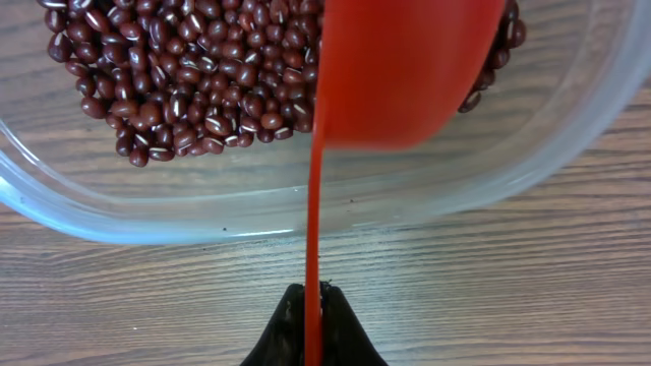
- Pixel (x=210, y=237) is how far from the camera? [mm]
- Its depth is about 182 millimetres.
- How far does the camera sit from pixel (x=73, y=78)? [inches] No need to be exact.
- The depth is 6 inches.
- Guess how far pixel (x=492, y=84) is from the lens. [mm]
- Approximately 135 millimetres.
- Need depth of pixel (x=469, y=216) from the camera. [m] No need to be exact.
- The depth is 0.17 metres.
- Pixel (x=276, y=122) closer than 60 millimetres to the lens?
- Nope
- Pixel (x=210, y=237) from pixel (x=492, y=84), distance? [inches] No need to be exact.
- Around 6 inches.
